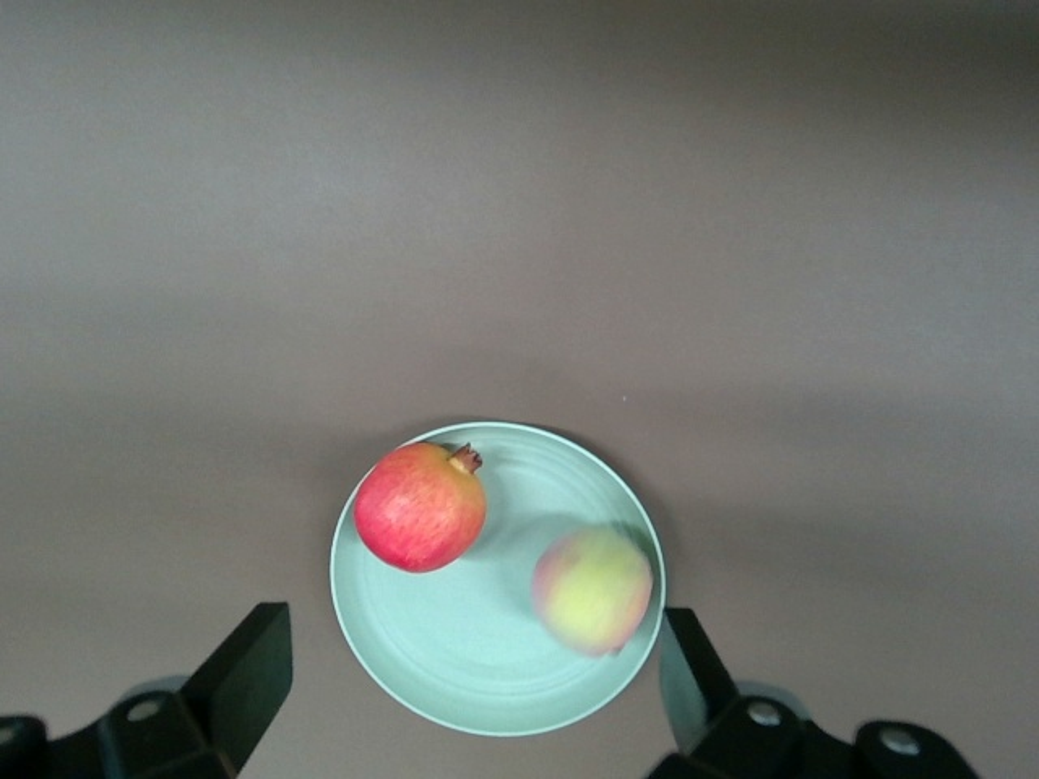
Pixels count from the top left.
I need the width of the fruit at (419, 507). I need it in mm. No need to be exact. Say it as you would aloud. seventy-eight millimetres
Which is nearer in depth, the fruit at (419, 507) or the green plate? the fruit
